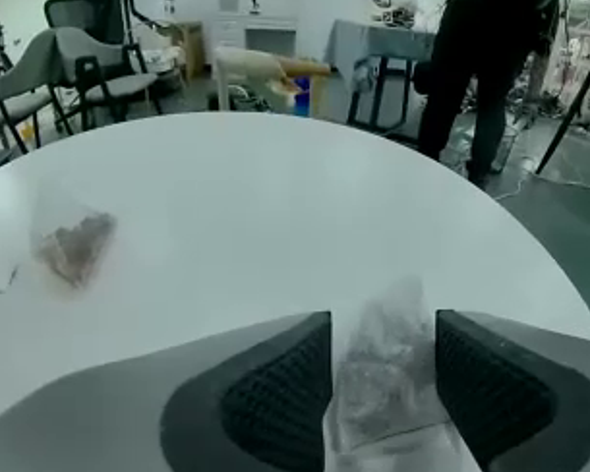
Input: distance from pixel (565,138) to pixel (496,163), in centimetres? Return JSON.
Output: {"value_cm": 139.3}
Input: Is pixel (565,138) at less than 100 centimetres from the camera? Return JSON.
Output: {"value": false}
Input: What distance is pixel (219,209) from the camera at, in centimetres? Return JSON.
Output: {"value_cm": 20.4}
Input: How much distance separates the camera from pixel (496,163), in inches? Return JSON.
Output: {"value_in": 61.2}
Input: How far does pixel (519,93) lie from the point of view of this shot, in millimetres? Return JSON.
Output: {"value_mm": 2756}
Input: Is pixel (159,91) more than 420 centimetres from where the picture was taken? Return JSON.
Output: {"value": false}
